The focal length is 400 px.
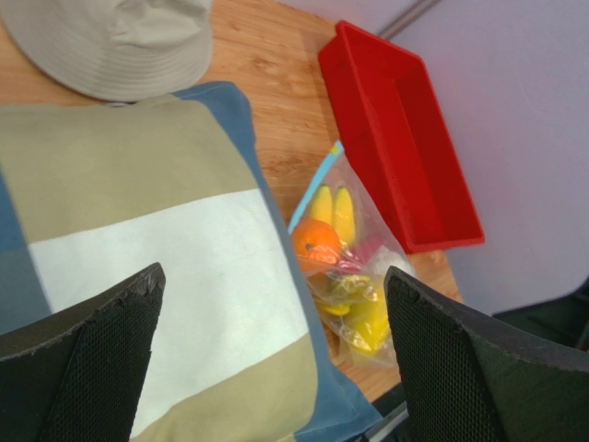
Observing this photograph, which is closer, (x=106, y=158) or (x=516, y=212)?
(x=106, y=158)

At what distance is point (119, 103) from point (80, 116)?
185mm

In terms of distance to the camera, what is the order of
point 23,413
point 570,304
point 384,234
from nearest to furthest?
point 23,413 → point 570,304 → point 384,234

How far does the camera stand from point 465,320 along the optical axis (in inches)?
3.87

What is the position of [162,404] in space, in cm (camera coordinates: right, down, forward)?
(-8.9, 12.5, 26.3)

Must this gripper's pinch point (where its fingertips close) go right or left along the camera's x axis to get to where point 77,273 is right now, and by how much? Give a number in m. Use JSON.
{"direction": "left", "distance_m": 0.122}

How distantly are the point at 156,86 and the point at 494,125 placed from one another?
2.218 feet

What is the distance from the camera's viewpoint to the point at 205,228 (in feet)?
1.003

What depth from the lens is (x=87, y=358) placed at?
8.7cm

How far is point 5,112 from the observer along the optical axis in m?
0.290

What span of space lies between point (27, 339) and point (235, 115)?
37.6 centimetres

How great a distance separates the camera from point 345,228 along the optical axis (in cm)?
54.9

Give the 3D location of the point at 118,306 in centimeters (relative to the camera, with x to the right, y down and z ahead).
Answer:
(-4.8, 2.3, 10.5)

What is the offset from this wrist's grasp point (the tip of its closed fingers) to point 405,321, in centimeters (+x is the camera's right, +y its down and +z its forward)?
(4.3, 1.1, -2.2)

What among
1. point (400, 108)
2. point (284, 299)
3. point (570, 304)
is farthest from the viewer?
point (400, 108)

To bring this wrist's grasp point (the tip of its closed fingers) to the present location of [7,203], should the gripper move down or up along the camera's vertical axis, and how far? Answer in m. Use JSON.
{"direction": "up", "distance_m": 0.031}

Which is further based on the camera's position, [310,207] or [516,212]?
[516,212]

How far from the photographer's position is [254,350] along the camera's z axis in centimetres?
31.4

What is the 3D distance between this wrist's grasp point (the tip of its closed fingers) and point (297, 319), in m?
0.219

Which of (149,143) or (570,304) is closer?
(149,143)

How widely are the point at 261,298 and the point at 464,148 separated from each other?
71.2 centimetres

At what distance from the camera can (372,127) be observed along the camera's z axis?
670 mm

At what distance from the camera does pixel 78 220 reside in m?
0.243

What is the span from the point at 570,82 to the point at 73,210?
846 millimetres

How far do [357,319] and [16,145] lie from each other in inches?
15.97

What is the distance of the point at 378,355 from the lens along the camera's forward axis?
52.8cm

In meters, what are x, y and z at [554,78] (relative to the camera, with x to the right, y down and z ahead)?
(0.481, -0.264, 0.758)
